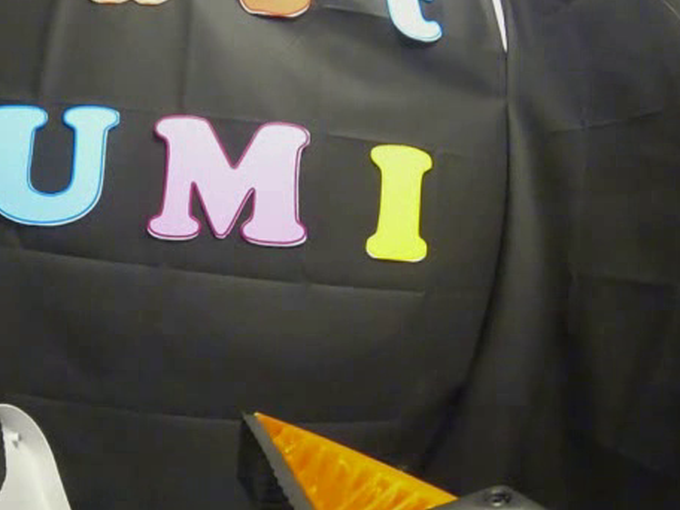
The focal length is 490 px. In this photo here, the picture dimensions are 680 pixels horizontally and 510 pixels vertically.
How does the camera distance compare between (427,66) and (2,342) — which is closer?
(2,342)

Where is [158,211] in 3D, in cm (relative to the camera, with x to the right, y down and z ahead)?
(-37.9, -10.7, 97.6)

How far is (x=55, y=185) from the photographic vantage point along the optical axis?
2.968 ft

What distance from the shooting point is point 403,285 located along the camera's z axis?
1.139 m

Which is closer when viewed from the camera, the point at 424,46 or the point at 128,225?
the point at 128,225

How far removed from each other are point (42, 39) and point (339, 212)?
0.882 metres

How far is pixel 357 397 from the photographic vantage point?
108.7 cm

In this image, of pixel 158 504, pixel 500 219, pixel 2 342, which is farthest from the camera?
pixel 500 219

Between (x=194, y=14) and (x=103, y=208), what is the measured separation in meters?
0.639

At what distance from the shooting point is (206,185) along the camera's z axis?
1.017m

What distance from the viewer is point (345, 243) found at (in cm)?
110.3

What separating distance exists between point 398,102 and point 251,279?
63.3 cm

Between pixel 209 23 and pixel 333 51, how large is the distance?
329mm

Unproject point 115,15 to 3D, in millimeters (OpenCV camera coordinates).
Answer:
(-515, -709, 1011)

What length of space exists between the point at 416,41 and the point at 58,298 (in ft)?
3.934

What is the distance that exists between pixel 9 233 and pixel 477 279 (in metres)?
1.110

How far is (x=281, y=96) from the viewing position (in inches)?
43.61

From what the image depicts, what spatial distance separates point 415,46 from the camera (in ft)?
4.111

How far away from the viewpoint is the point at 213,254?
1.004 meters

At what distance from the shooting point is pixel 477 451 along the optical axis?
1096 mm

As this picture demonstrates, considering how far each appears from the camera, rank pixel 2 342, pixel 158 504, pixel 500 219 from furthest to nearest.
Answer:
1. pixel 500 219
2. pixel 158 504
3. pixel 2 342

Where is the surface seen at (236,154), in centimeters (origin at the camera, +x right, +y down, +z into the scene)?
(-22.3, -25.6, 105.0)

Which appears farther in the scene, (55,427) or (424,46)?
(424,46)
